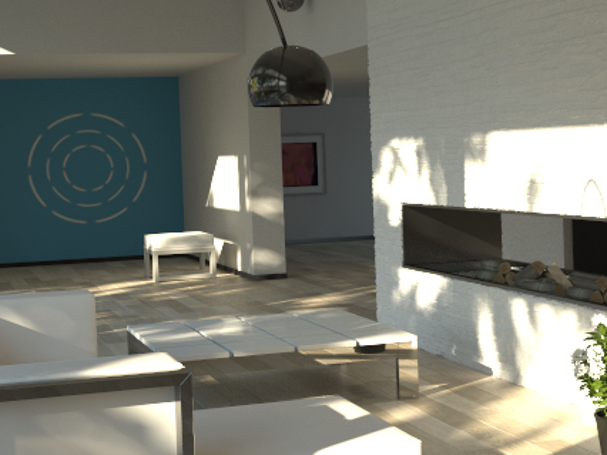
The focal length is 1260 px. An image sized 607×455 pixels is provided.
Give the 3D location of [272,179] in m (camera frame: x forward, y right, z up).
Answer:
(12.27, -0.29, 0.47)

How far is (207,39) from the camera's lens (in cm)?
1203

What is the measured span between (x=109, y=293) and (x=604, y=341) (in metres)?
7.46

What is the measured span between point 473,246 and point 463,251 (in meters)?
0.08

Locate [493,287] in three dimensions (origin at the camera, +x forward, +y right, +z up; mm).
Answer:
(6616, 1001, -314)

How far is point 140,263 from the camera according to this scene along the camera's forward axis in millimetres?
14897

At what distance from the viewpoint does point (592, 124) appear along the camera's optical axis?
5.52 m

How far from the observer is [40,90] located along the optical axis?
1498 centimetres

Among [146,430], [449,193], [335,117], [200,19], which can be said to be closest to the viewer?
[146,430]

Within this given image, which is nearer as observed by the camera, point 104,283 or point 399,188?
point 399,188

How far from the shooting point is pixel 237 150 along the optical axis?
12.7m

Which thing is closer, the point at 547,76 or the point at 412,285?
the point at 547,76

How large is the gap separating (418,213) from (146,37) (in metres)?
4.83

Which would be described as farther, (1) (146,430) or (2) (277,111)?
(2) (277,111)

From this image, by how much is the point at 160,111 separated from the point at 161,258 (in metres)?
1.78

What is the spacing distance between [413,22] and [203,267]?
6140mm

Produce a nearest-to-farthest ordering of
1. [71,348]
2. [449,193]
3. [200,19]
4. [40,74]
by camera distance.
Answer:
[71,348] < [449,193] < [200,19] < [40,74]

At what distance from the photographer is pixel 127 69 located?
13.9 metres

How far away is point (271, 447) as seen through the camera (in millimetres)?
3654

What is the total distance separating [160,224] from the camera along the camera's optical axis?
15458 millimetres

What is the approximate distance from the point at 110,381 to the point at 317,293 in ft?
25.2

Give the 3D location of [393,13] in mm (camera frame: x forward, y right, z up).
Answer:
(7798, 563, 1329)

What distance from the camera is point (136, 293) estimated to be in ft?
38.0
